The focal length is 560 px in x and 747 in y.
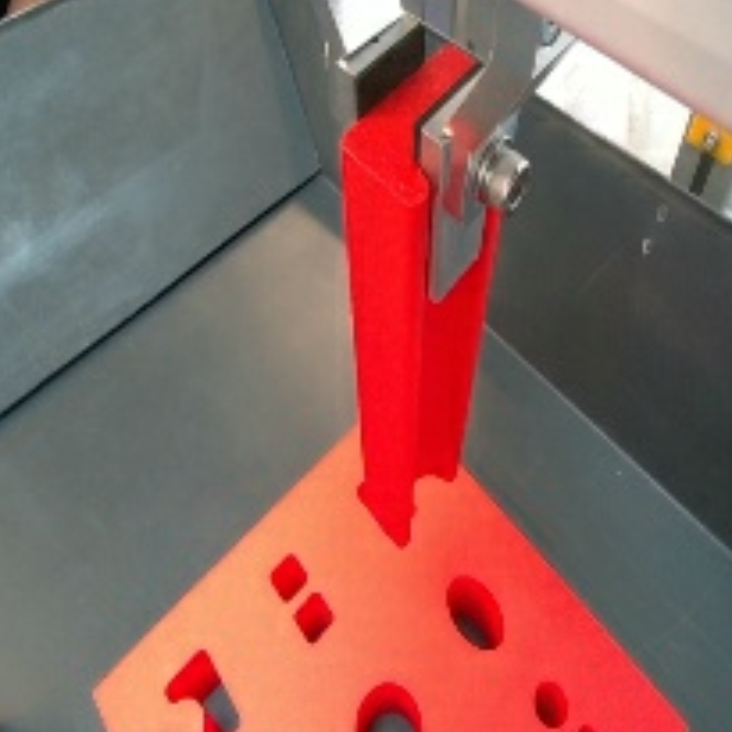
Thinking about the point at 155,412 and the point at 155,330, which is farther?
the point at 155,330

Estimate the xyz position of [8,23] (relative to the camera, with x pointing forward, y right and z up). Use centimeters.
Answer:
(45.8, -29.3, 21.2)

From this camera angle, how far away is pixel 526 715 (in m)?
0.295

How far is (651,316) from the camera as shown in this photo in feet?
1.222

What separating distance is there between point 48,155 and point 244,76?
0.186 meters

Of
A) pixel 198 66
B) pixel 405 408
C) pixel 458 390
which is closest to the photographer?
pixel 405 408

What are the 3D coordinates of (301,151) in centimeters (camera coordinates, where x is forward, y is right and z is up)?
(57.5, -6.6, 16.7)

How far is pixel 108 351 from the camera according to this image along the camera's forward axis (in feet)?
1.604

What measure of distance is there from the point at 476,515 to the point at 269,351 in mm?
218

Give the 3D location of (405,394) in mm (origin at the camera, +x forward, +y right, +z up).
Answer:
(169, 12, -6)

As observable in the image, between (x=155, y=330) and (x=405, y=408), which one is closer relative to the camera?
(x=405, y=408)

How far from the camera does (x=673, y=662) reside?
13.74 inches

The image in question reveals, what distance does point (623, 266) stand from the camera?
37.8 centimetres

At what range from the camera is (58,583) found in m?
0.394

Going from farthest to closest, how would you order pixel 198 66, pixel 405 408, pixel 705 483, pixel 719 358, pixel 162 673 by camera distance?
pixel 198 66
pixel 705 483
pixel 719 358
pixel 162 673
pixel 405 408

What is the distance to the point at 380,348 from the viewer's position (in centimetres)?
16.3

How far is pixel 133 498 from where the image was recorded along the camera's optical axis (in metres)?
0.422

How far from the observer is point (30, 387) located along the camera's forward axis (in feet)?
1.529

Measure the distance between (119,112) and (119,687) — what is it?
1.198ft

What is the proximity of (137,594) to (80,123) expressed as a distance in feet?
1.001

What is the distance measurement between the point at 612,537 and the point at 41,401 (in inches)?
17.91

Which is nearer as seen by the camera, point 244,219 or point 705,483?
point 705,483

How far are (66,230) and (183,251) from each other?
0.318 feet
